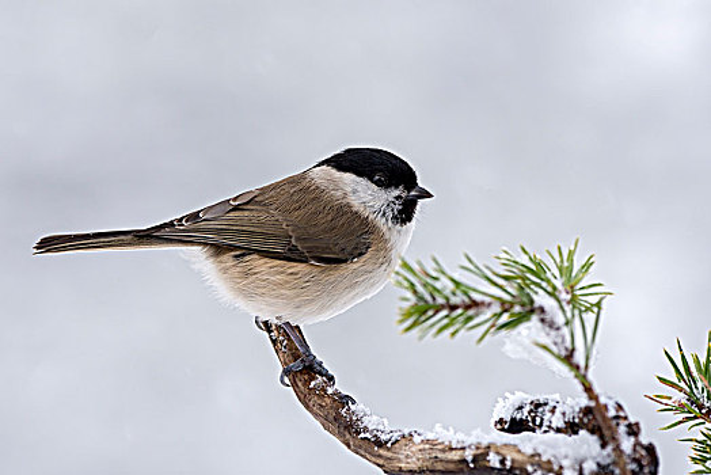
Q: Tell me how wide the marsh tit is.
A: 5.6 centimeters
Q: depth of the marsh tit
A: 31.7 centimeters
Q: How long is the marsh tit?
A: 11.6 centimeters
